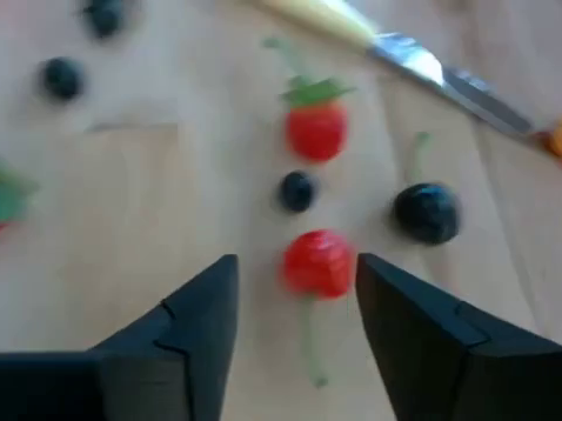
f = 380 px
Prompt: How far is it from the fingertips to the cherry @ (318, 261)? Answer in a sentence.
Response: The gap between the jaw tips and the cherry @ (318, 261) is about 23 millimeters.

